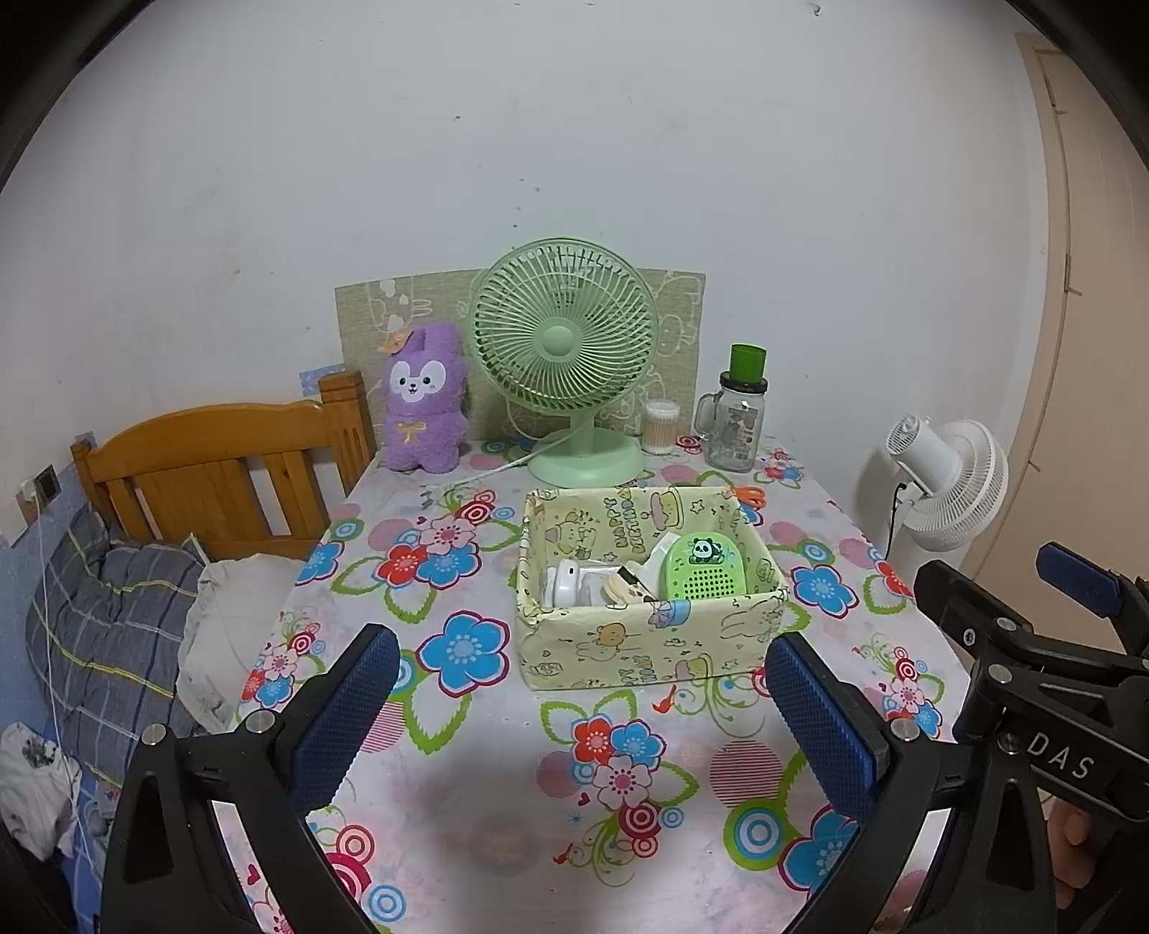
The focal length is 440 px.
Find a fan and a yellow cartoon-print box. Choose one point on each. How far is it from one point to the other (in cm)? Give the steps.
Fan: pixel (560, 322), depth ~ 43.8 cm
Yellow cartoon-print box: pixel (672, 640), depth ~ 29.6 cm
Offset across the image ~ 29.8 cm
Depth offset = 43.8 - 29.6 = 14.2 cm
Total distance = sqrt(offset across the image**2 + depth offset**2) = sqrt(29.8**2 + 14.2**2) = 33.0 cm
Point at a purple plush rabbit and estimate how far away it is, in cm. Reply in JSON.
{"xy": [424, 377], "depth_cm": 58.9}
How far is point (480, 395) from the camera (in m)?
0.69
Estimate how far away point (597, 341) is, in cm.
45.2
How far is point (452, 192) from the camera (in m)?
0.51
